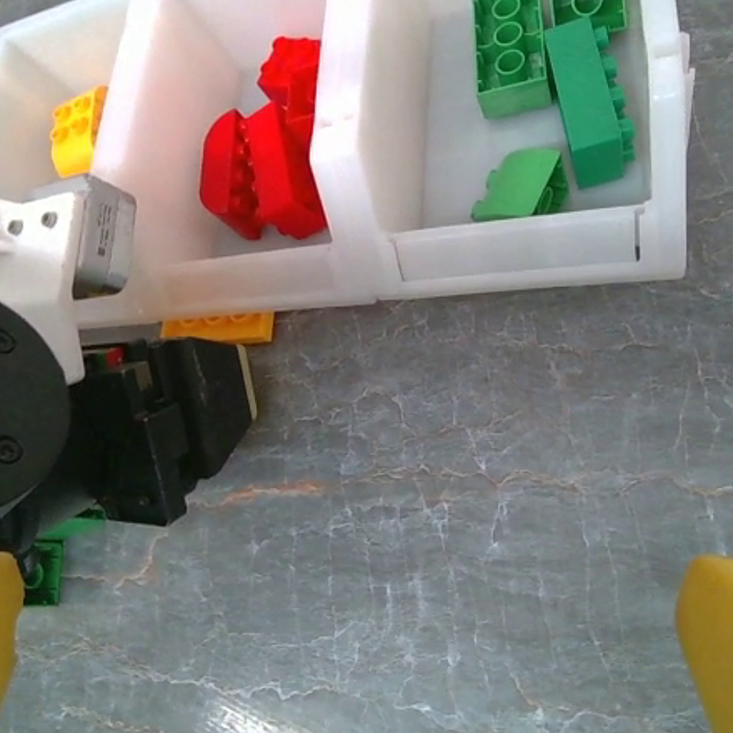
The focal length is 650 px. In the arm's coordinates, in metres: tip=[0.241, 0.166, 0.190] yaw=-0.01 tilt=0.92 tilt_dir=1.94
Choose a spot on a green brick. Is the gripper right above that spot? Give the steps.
Green brick: at (600, 134)
Spot straight below the gripper: (560, 590)
Error right in the picture ≈ 0.041 m
Error up in the picture ≈ 0.167 m
Picture right, in the arm's axes = (cos(yaw), sin(yaw)) = (cos(-0.01), sin(-0.01)) = (1.000, -0.010)
Picture up, in the arm's axes = (-sin(yaw), cos(yaw)) = (0.010, 1.000)
Move = error right × picture right + error up × picture up = 0.041 × (1.000, -0.010) + 0.167 × (0.010, 1.000) = (0.043, 0.167) m
Goal = tip + move = (0.241, 0.166) + (0.043, 0.167) = (0.284, 0.333) m
Distance to move = √(0.043² + 0.167²) = 0.172 m
Lined up (within 0.02 m)? 0.172 ≥ 0.02, so no
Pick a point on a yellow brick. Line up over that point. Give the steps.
Yellow brick: at (79, 117)
Spot straight below the gripper: (560, 590)
Error right in the picture ≈ -0.242 m
Error up in the picture ≈ 0.268 m
Picture right, in the arm's axes = (cos(yaw), sin(yaw)) = (cos(-0.01), sin(-0.01)) = (1.000, -0.010)
Picture up, in the arm's axes = (-sin(yaw), cos(yaw)) = (0.010, 1.000)
Move = error right × picture right + error up × picture up = -0.242 × (1.000, -0.010) + 0.268 × (0.010, 1.000) = (-0.239, 0.270) m
Goal = tip + move = (0.241, 0.166) + (-0.239, 0.270) = (0.002, 0.436) m
Distance to move = √((-0.239)² + 0.270²) = 0.361 m
Lined up already (within 0.02 m)? 0.361 ≥ 0.02, so no
